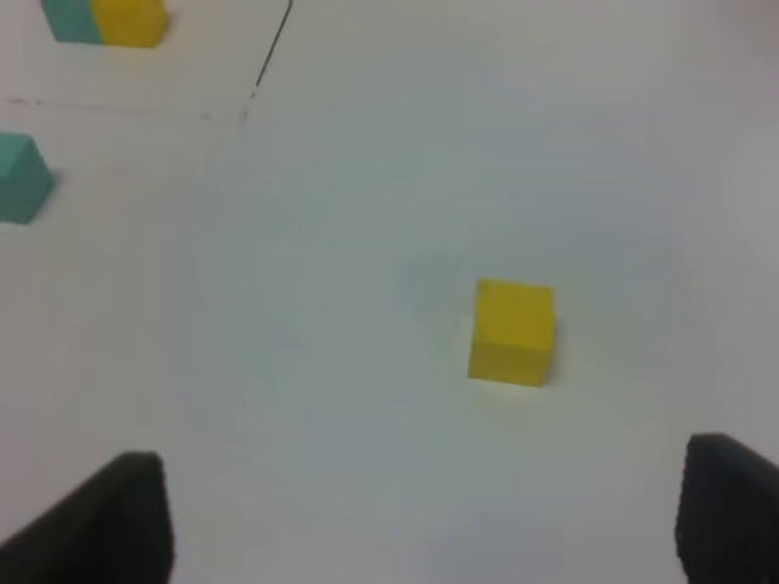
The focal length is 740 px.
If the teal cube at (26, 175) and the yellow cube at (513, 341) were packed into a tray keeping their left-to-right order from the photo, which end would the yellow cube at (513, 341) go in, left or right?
right
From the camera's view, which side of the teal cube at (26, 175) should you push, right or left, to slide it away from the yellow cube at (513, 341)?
right
